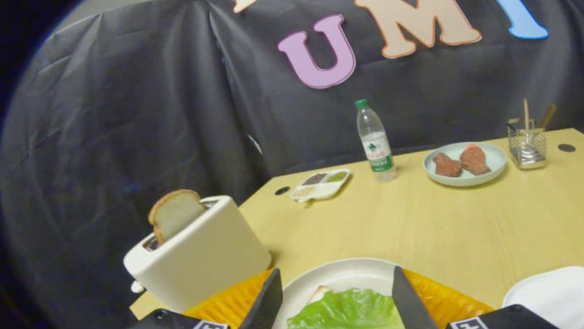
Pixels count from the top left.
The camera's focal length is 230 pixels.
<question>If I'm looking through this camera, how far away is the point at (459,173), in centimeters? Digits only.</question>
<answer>41.4</answer>
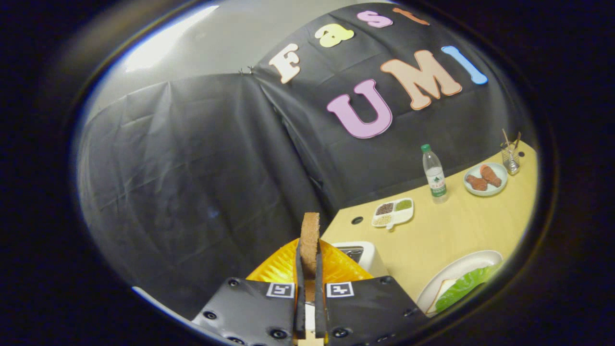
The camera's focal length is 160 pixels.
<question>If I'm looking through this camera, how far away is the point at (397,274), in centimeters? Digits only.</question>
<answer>28.2</answer>
